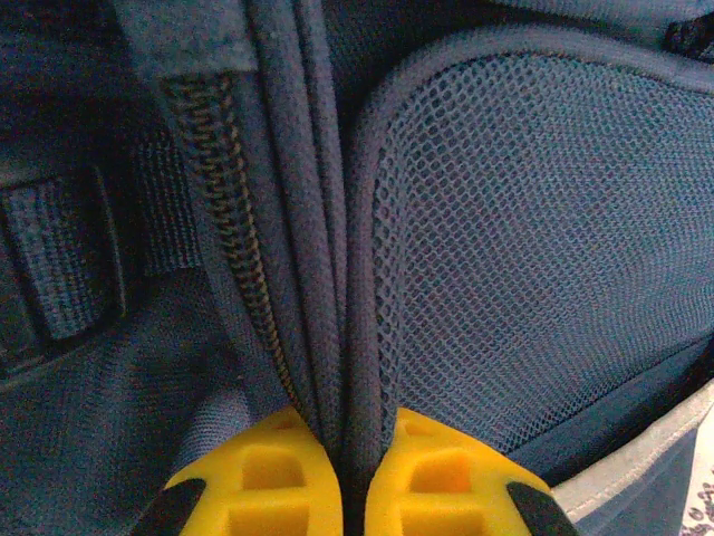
* **closer: the surface at (x=214, y=342) or the surface at (x=302, y=35):** The surface at (x=302, y=35)
* **sensor-to-surface at (x=349, y=227) distance:** 0.074 metres
* **the surface at (x=539, y=298) distance from lens:** 0.109 metres
* **the surface at (x=512, y=61) camera distance:** 0.085 metres
* **closest between the surface at (x=266, y=57) and the surface at (x=373, y=70):** The surface at (x=266, y=57)
